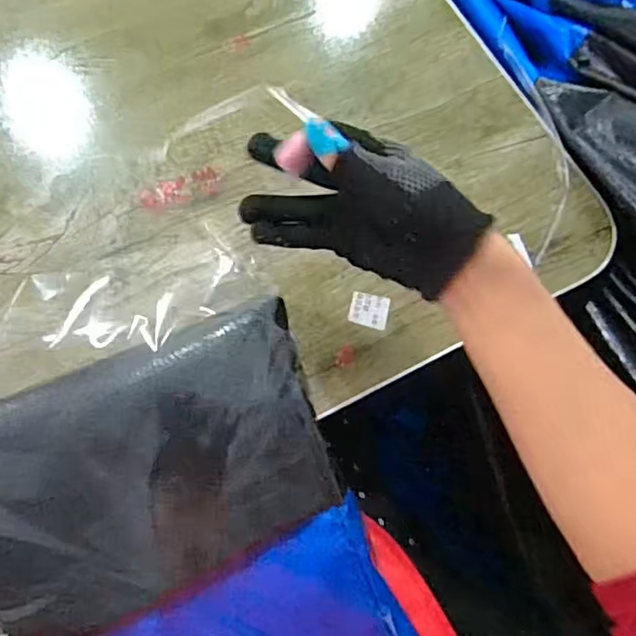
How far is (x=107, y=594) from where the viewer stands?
1.123 feet

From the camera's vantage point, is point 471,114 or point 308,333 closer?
point 308,333

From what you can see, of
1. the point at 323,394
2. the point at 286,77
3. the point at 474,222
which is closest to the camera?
the point at 474,222

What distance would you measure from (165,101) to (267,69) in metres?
0.101

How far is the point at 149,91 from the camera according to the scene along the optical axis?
1.709ft

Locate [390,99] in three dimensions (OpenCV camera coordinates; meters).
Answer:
(0.063, -0.205, 0.568)

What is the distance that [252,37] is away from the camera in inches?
22.05

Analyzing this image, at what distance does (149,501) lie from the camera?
0.355 m

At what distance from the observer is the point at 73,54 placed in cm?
51.5

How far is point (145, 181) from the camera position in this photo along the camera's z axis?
491mm

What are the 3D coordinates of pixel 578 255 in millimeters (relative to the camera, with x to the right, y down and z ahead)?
(215, -55, 546)

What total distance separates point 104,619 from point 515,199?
453 millimetres

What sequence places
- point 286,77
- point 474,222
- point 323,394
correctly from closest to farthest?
point 474,222 → point 323,394 → point 286,77

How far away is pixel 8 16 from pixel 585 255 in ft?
1.819

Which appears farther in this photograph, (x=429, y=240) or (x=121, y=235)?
(x=121, y=235)

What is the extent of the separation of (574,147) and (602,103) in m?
0.042

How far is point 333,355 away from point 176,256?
0.482 ft

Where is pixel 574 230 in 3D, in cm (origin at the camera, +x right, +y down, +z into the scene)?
(21.3, -7.7, 55.0)

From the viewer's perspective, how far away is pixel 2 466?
1.103ft

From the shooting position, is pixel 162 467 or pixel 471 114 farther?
pixel 471 114

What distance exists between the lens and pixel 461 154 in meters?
0.565

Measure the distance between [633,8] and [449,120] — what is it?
0.614 feet

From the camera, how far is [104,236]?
1.548 ft
